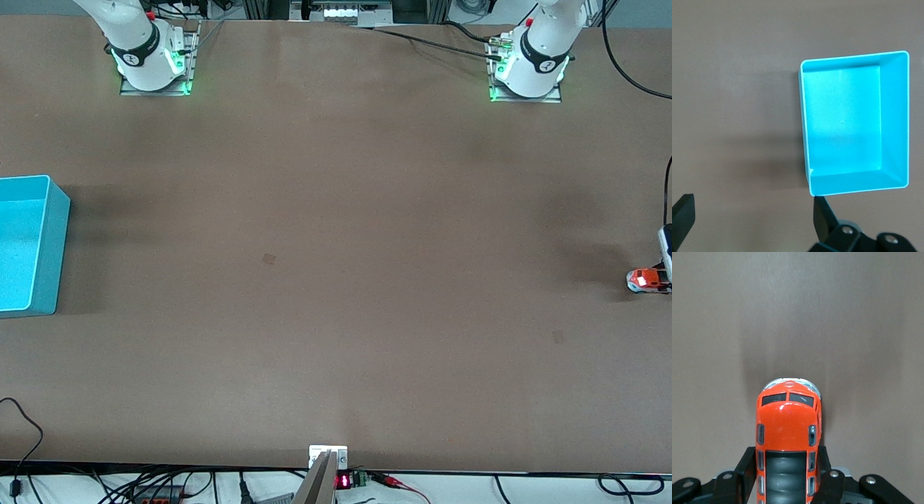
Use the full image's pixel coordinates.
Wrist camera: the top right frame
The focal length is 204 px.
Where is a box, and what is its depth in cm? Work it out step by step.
Position in the image: (894, 115)
Endpoints: (802, 128), (909, 120)
Apparent size = √((909 - 802)² + (128 - 120)²) = 107 px
Physical size ≈ 24.2 cm
Depth = focal length · physical size / apparent size = 204 · 24.2 / 107 = 46.1 cm
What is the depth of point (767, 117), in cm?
56.1
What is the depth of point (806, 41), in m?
0.533
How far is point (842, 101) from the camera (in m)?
0.552
